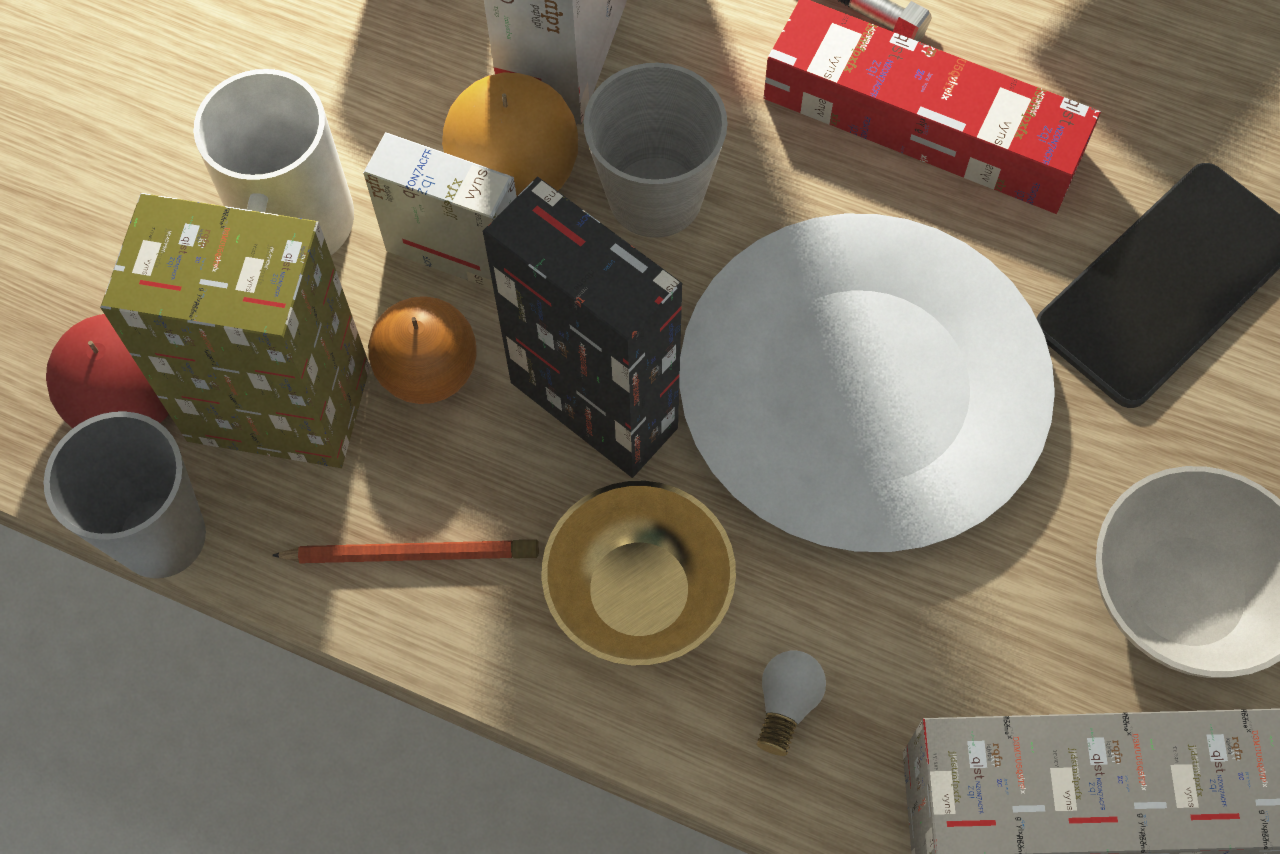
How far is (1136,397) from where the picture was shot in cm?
94.8

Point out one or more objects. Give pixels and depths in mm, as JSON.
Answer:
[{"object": "cup", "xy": [125, 491], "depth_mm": 915}, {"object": "bowl", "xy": [638, 572], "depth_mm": 914}]

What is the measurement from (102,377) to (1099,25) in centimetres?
63.4

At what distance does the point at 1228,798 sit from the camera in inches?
31.23

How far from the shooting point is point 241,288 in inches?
31.70

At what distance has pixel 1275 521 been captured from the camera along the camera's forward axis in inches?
35.21

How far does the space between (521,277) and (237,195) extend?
201 mm

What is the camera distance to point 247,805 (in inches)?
62.53

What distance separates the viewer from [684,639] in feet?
2.906

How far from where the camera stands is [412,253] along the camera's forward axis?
0.987 m

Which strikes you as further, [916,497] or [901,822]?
[916,497]

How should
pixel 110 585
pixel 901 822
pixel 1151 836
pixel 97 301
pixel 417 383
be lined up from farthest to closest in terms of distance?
pixel 110 585 > pixel 97 301 > pixel 417 383 > pixel 901 822 > pixel 1151 836

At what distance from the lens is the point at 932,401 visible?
3.127 ft

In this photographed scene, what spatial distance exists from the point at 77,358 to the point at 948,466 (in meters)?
0.473

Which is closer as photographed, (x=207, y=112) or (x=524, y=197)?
(x=524, y=197)

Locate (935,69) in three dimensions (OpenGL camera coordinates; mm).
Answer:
(173, 209, -996)

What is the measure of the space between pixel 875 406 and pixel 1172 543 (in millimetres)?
176

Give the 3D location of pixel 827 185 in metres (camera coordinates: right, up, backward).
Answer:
(0.112, 0.144, -1.015)
